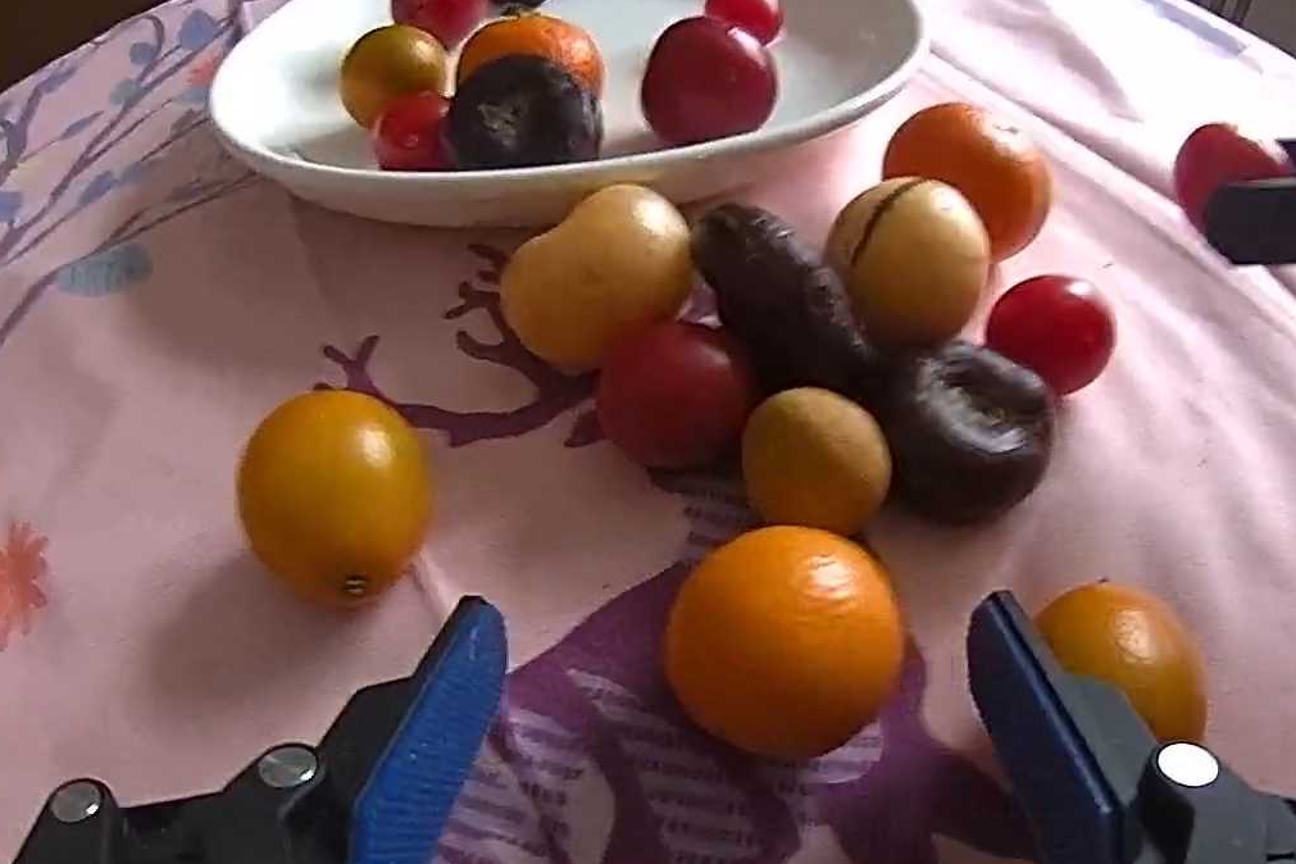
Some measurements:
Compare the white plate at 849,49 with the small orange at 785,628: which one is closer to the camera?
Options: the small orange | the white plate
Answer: the small orange
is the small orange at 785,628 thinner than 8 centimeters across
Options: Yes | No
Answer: Yes
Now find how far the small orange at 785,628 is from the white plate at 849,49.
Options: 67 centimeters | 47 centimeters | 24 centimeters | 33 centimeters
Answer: 24 centimeters
